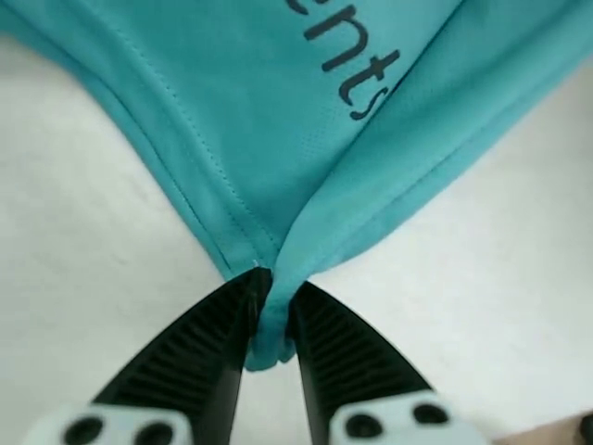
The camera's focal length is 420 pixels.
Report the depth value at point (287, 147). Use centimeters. 13.5 centimeters.
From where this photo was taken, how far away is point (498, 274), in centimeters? 14.8 centimeters.
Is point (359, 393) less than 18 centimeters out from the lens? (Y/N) Y.
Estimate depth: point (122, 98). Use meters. 0.134 meters.
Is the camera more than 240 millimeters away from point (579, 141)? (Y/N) N.
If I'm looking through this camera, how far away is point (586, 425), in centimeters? 16.9 centimeters.
